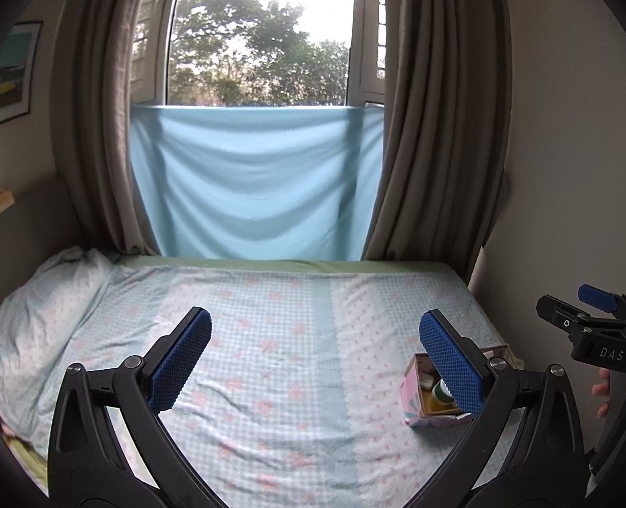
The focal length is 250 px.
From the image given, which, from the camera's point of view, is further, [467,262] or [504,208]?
[467,262]

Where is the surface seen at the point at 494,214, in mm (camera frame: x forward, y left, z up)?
(879, -805, 164)

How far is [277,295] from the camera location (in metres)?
0.85

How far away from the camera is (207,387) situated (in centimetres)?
53.9

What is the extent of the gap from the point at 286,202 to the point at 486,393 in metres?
1.12

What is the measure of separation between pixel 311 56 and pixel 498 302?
4.493 ft

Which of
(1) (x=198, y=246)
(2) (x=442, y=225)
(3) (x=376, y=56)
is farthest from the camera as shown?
(1) (x=198, y=246)

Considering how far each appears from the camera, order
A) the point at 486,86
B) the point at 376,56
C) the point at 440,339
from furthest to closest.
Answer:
the point at 376,56, the point at 486,86, the point at 440,339

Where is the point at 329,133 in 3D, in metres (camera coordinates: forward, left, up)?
(0.973, -0.068, 0.515)

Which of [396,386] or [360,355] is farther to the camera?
[360,355]

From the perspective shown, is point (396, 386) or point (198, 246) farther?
point (198, 246)

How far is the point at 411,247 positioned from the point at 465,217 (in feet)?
0.97

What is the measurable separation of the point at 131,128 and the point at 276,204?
856 millimetres

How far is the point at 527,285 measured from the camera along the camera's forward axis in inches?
27.55

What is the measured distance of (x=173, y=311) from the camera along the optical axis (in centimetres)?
74.3

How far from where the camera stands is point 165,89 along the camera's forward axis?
81.4 cm

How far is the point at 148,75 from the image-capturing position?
2.426 feet

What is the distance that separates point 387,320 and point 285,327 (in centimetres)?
33.2

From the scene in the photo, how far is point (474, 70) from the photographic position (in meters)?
0.63

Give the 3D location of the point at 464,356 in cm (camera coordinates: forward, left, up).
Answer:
(7.4, -5.6, -3.9)

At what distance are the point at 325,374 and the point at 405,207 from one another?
0.70m

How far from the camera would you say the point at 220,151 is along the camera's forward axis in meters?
0.98

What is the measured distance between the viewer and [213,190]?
42.33 inches
